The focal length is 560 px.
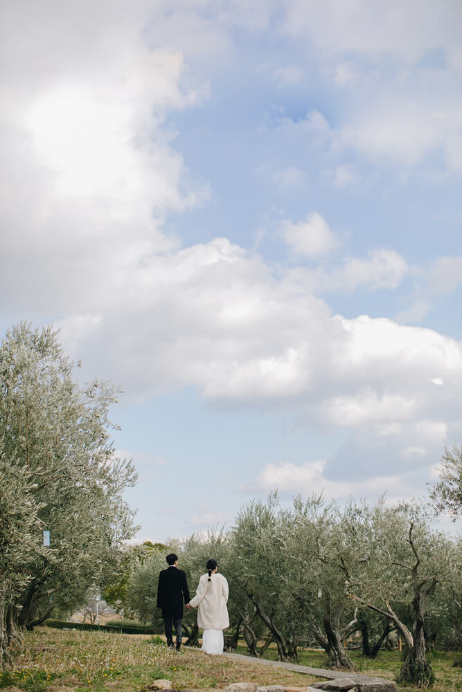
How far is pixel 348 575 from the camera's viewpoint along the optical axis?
1980cm

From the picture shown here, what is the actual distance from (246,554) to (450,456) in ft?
41.3

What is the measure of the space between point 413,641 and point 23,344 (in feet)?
50.5

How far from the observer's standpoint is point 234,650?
3216 cm

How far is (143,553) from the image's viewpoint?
102 feet

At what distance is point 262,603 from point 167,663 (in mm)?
18232

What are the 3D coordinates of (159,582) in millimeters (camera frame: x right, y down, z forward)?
(-1781, 5906, 14102)

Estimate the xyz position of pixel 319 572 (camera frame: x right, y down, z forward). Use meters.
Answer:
(3.25, 8.32, 20.72)

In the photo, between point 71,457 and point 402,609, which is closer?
point 71,457

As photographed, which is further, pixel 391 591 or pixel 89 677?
pixel 391 591

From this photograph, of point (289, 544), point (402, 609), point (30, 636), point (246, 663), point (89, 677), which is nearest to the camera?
point (89, 677)

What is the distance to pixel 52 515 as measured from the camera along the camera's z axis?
49.6ft

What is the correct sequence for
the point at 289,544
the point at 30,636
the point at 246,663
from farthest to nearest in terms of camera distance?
the point at 289,544
the point at 30,636
the point at 246,663

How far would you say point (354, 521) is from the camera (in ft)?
70.5

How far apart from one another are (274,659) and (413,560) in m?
10.2

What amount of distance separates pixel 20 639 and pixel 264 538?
43.5 ft

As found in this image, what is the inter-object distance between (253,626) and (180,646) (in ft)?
81.0

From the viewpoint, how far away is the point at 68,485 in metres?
15.8

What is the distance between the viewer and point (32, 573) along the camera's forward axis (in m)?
16.2

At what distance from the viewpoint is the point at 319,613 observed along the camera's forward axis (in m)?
24.2

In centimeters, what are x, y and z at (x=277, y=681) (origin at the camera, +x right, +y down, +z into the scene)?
(91, 661, 1112)

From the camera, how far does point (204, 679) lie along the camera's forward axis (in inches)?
420

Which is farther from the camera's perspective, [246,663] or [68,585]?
[68,585]
